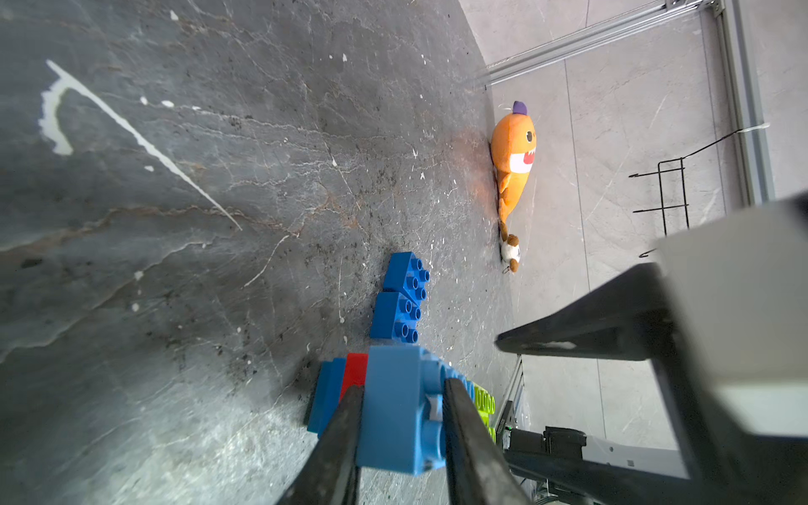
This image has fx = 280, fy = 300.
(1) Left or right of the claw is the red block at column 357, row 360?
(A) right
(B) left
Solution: (B) left
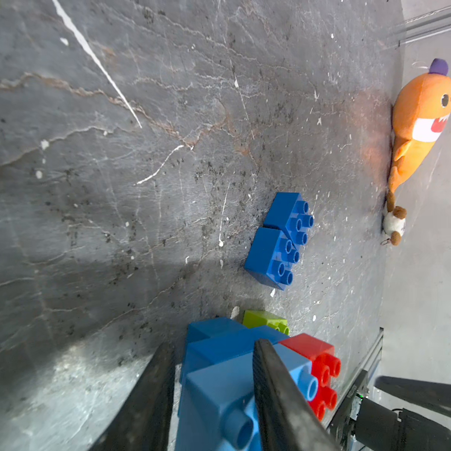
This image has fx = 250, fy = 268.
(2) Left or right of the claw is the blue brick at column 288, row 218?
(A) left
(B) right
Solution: (B) right
